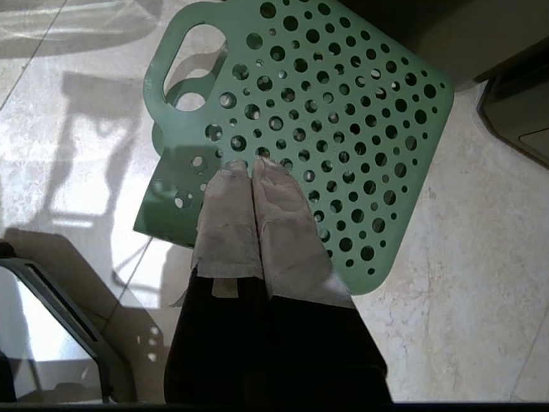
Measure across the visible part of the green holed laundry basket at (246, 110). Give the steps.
Physical size ≈ 36.0 cm
Endpoints: (146, 73), (425, 176)
Size in the image = √((425 - 146)² + (176 - 73)²) = 297 px
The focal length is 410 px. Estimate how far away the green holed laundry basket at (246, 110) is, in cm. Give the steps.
Distance from the camera = focal length × physical size / size in the image = 410 × 36.0 / 297 = 49.7 cm
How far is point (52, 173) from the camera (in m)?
0.702
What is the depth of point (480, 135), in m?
0.742
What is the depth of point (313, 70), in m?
0.476
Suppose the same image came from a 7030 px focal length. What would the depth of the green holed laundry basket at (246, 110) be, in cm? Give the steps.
Distance from the camera = focal length × physical size / size in the image = 7030 × 36.0 / 297 = 852.1 cm
